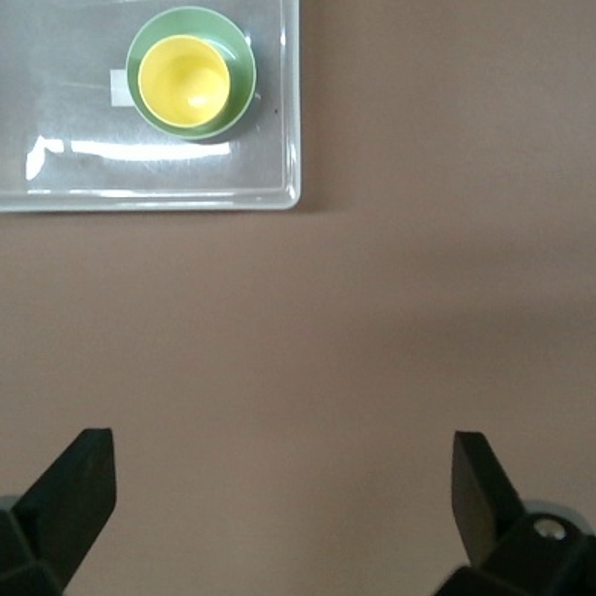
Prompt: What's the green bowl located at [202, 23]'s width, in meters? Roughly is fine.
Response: Somewhere near 0.12 meters.

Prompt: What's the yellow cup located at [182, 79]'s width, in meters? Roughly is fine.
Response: Somewhere near 0.08 meters.

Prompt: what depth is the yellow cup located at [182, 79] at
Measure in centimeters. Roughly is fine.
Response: Close to 52 centimeters.

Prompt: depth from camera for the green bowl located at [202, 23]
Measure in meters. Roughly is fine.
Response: It's 0.54 meters away.

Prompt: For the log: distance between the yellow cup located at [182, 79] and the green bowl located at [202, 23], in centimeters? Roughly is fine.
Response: Around 6 centimeters.

